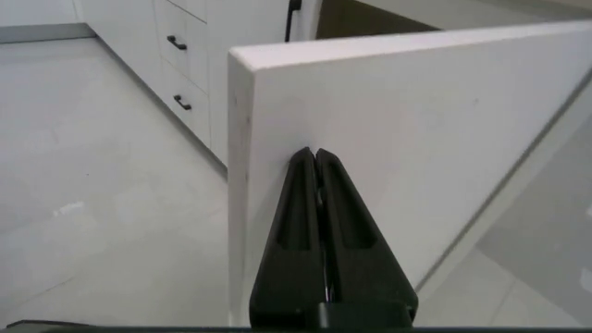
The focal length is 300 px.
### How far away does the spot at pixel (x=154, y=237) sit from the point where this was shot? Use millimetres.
882

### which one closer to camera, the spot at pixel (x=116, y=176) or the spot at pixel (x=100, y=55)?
spot at pixel (x=116, y=176)

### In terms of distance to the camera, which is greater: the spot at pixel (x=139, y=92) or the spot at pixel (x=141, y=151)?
spot at pixel (x=139, y=92)

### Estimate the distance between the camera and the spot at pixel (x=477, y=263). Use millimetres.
953

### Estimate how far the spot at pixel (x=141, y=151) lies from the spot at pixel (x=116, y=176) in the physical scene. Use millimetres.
150

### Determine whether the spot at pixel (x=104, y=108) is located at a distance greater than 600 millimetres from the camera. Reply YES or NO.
YES

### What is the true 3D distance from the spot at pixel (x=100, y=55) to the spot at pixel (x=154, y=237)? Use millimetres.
1361

